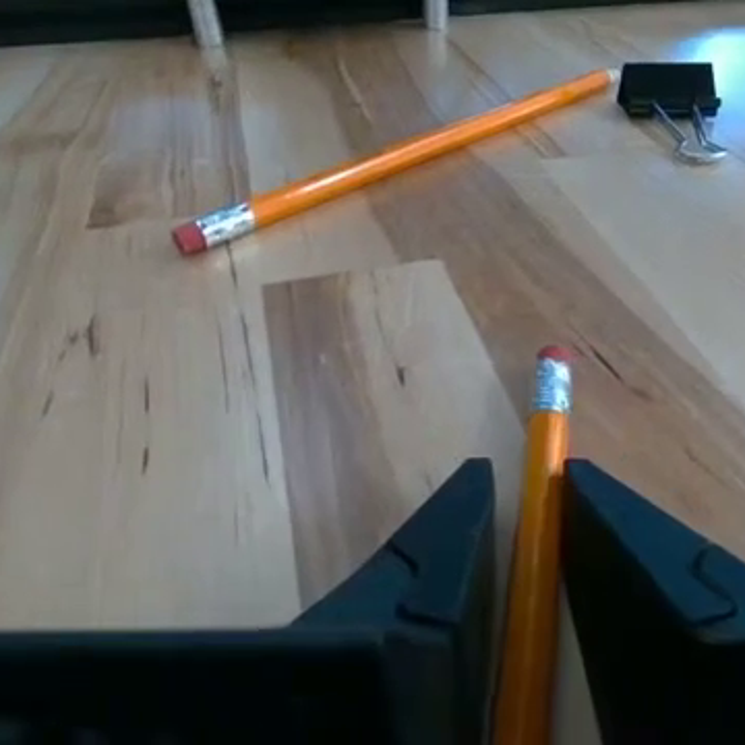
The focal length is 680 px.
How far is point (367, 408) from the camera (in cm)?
14.0
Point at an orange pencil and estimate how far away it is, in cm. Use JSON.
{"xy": [261, 210], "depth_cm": 19.4}
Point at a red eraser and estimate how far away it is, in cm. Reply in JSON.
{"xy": [189, 239], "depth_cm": 18.4}
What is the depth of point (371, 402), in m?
0.141
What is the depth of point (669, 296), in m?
0.176
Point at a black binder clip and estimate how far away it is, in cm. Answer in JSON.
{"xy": [667, 90], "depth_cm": 27.0}
